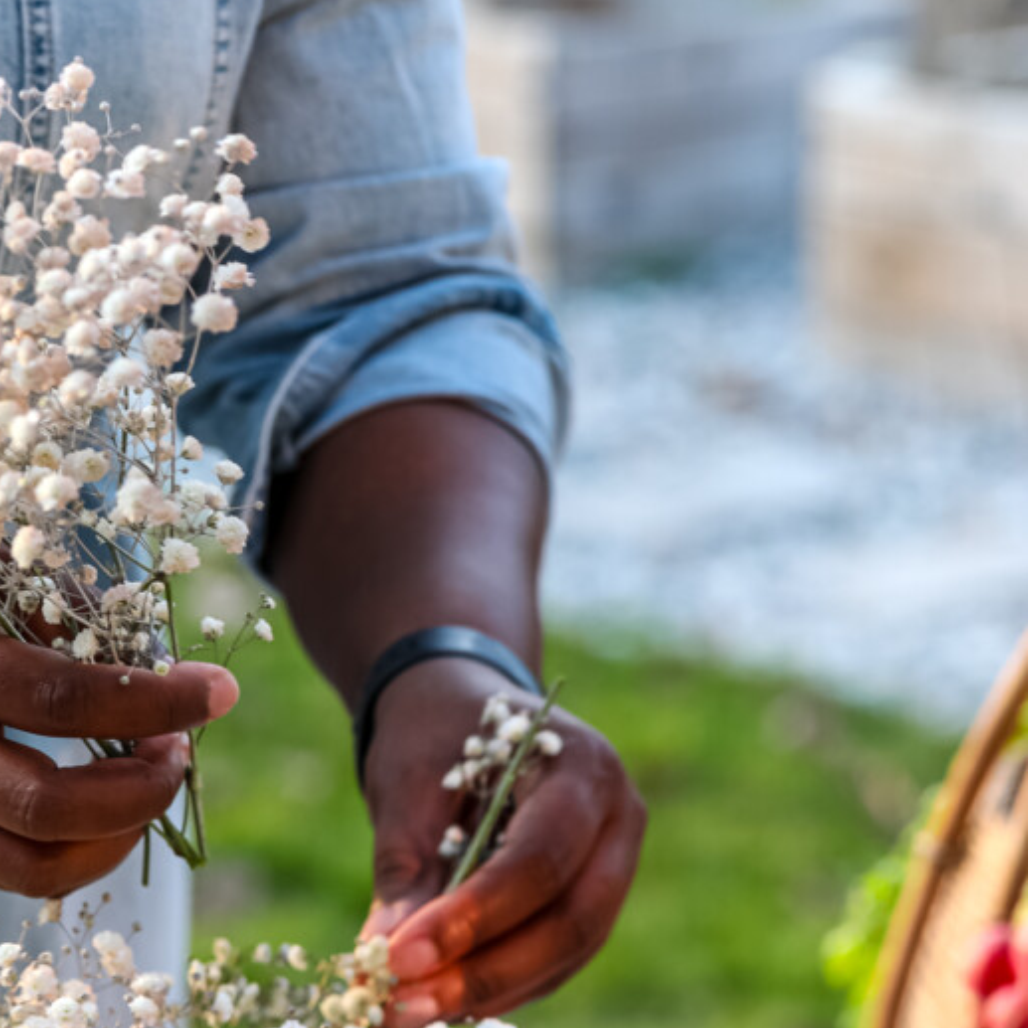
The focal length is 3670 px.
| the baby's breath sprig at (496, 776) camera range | 132 cm |
